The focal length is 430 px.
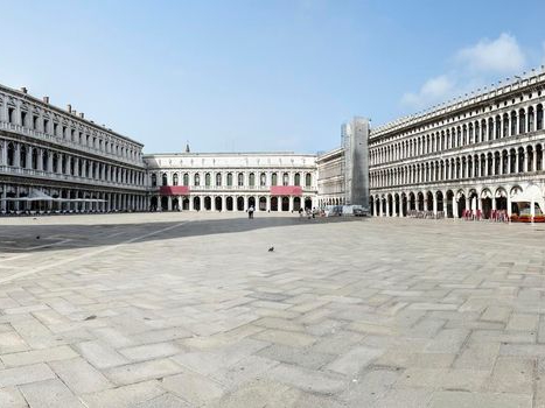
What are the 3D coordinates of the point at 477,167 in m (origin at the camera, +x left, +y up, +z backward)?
(-22.35, 4.05, -50.87)

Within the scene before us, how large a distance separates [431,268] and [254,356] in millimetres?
6214

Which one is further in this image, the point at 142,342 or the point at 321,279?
the point at 321,279

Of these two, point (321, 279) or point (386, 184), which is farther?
point (386, 184)

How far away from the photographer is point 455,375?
132 inches

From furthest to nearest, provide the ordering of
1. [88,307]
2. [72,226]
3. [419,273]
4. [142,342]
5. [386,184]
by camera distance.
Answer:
[386,184] → [72,226] → [419,273] → [88,307] → [142,342]

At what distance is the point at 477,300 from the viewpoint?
19.7 ft

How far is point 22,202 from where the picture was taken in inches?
1879

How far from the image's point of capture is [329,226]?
26999mm

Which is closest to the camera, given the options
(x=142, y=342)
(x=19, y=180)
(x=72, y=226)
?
(x=142, y=342)

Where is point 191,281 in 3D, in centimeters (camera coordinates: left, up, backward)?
(134, -128, -701)

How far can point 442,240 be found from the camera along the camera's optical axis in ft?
53.9

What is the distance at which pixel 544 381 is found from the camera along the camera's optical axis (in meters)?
3.30

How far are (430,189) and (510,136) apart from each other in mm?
13523

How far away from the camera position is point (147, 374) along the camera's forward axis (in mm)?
3108

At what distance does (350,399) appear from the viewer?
114 inches

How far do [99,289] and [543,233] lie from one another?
68.4 ft

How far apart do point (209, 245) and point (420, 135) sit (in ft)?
175

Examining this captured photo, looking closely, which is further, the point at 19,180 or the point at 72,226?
the point at 19,180

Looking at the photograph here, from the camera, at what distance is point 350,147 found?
75232 millimetres

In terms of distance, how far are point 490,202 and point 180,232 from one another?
4118 cm

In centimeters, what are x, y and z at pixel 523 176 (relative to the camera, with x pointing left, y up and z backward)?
(-2347, 259, -4421)

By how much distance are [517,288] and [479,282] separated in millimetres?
559
